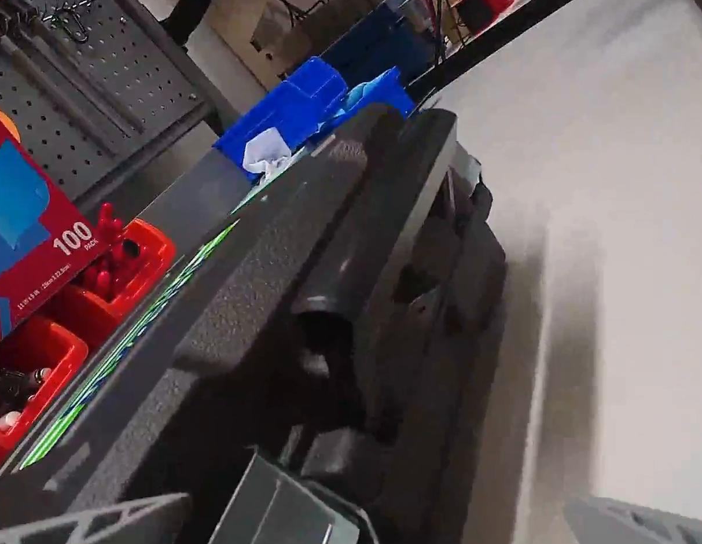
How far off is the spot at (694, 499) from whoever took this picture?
13.4 cm.
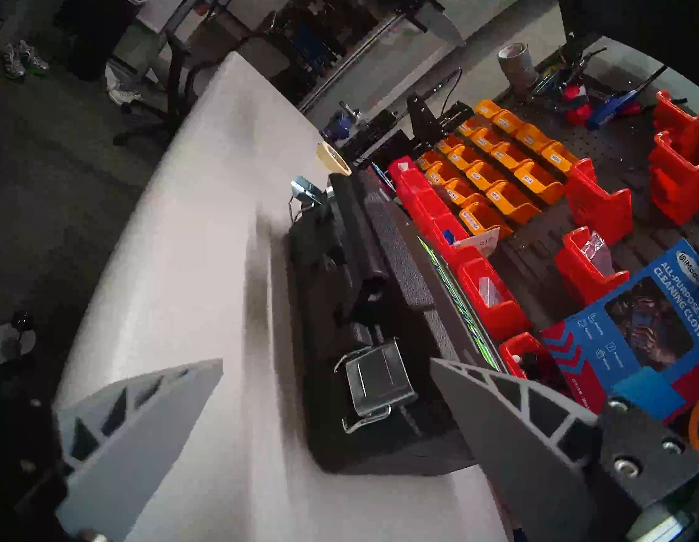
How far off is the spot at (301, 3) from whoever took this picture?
365.9 cm.
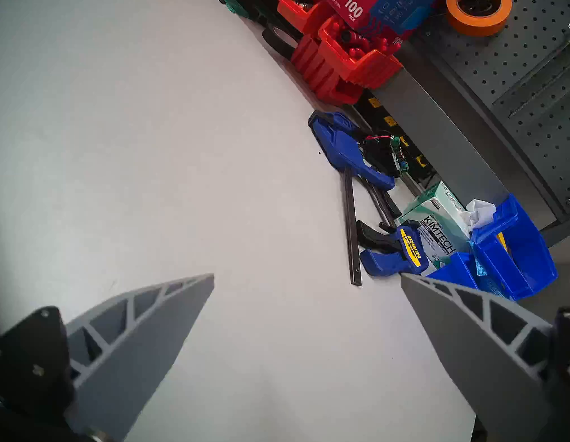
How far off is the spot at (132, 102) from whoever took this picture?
24.7 cm.
